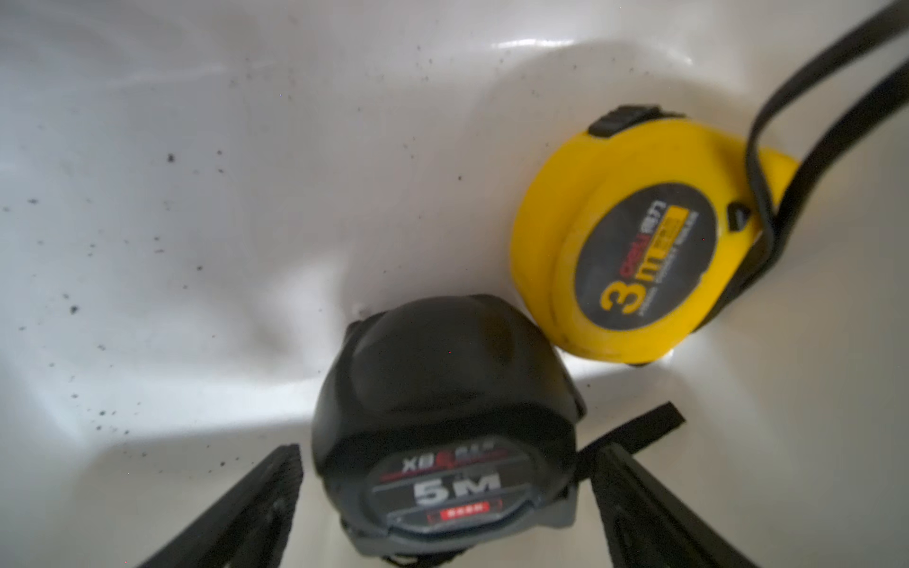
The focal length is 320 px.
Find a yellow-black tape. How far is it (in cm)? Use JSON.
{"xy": [636, 227], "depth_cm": 6.9}
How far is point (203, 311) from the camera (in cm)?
10.1
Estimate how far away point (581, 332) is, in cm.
8.0
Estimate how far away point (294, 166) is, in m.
0.086
